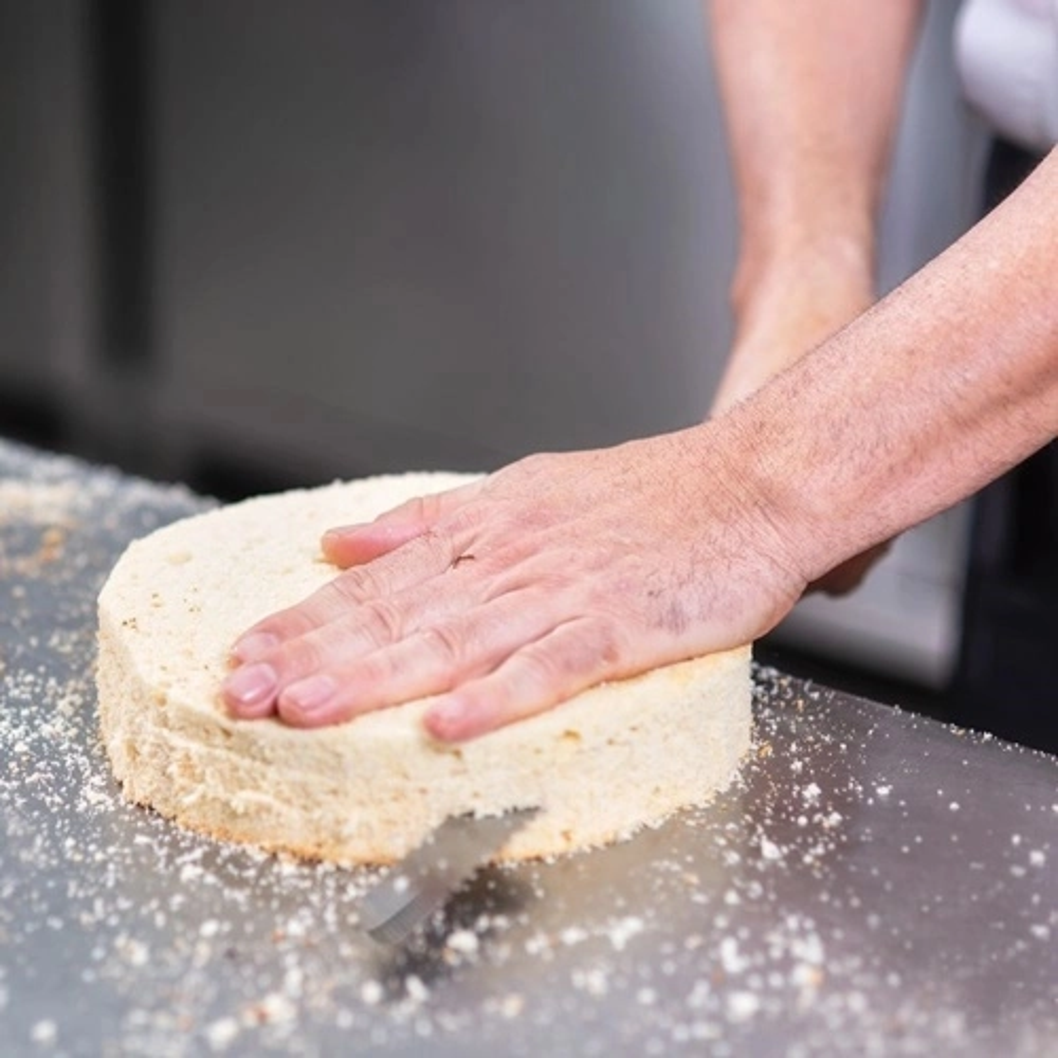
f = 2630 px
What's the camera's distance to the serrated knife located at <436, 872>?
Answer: Around 0.82 metres.
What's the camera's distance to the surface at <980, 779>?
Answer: Around 0.92 metres.
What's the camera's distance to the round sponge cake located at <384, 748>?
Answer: Around 0.85 metres.
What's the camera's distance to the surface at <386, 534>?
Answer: Around 0.96 metres.
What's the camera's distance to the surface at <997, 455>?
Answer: Around 0.93 metres.
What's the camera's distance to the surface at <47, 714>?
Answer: Around 0.97 metres.
